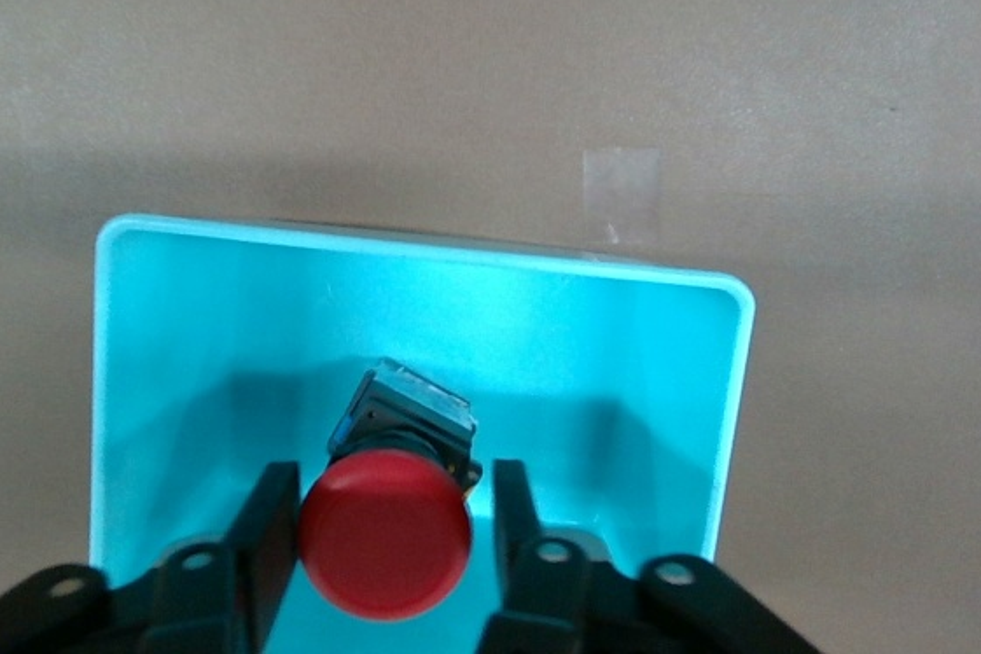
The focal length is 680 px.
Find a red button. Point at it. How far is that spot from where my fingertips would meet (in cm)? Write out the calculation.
Where the fingertips would meet: pixel (396, 498), depth ≈ 16.4 cm
Red button: pixel (385, 530), depth ≈ 15.5 cm
Ahead = object depth - fingertip depth = 15.5 - 16.4 = -0.9 cm
Right of the fingertips ≈ -0.2 cm
Down from the fingertips ≈ 0.4 cm
Distance = √(ahead² + right² + down²) = √((-0.9)² + (-0.2)² + 0.4²) = 1.0 cm
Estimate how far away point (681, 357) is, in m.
0.190
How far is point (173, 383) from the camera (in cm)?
18.8
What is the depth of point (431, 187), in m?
0.215
